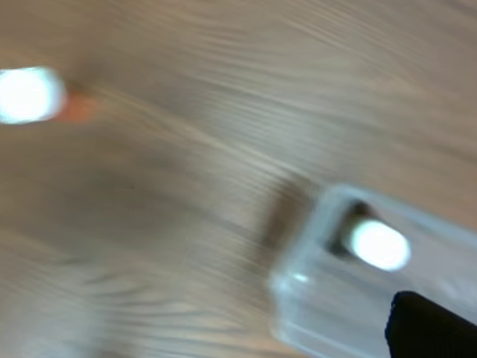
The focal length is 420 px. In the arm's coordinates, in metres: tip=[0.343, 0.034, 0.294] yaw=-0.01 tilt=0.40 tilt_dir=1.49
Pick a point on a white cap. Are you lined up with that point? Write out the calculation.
White cap: at (22, 94)
Where the gripper would land: (176, 177)
Offset right in the image ≈ -0.097 m
Offset up in the image ≈ 0.064 m
Image right, in the arm's axes = (cos(yaw), sin(yaw)) = (cos(-0.01), sin(-0.01)) = (1.000, -0.010)
Image up, in the arm's axes = (-sin(yaw), cos(yaw)) = (0.010, 1.000)
Move = offset right × image right + offset up × image up = -0.097 × (1.000, -0.010) + 0.064 × (0.010, 1.000) = (-0.096, 0.065) m
Target = tip + move = (0.343, 0.034) + (-0.096, 0.065) = (0.247, 0.099) m
Distance to move = √((-0.096)² + 0.065²) = 0.116 m
Lined up (within 0.02 m)? 0.116 ≥ 0.02, so no
